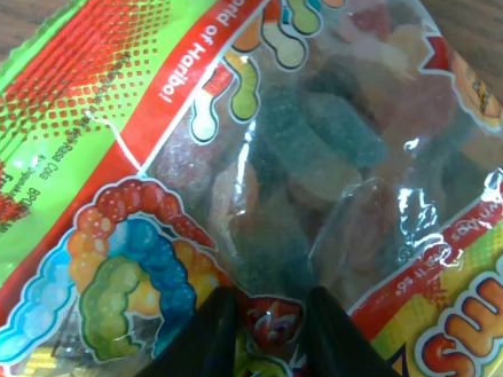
Operator: Please check if the fingers are aligned to the Haribo bag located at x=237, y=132 within 2 cm.
(A) Yes
(B) No
Robot: (B) No
Operator: Along the approach axis only, how far from the fingertips to the Haribo bag in cm?
Robot: 1.5 cm
